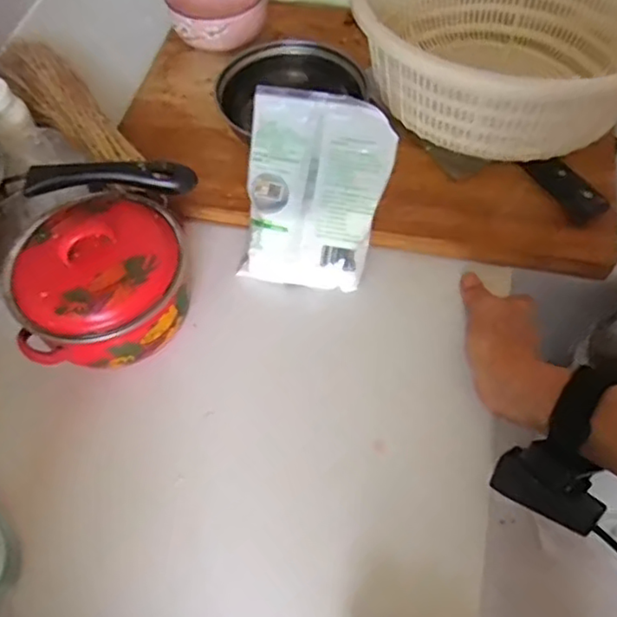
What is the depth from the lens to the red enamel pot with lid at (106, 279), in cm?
50.1
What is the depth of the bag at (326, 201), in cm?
53.3
